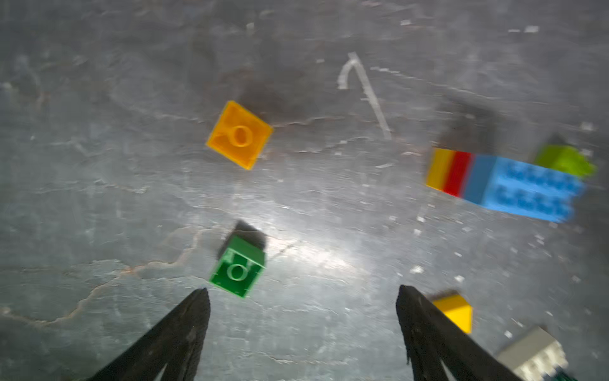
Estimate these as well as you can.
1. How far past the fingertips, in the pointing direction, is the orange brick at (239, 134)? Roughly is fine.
8 centimeters.
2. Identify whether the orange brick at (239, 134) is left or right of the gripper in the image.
Left.
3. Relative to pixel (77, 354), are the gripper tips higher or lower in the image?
Higher.
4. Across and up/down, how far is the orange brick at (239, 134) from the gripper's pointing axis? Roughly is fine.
Left 4 centimeters, then up 5 centimeters.
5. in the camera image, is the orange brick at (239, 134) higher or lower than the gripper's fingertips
Higher.
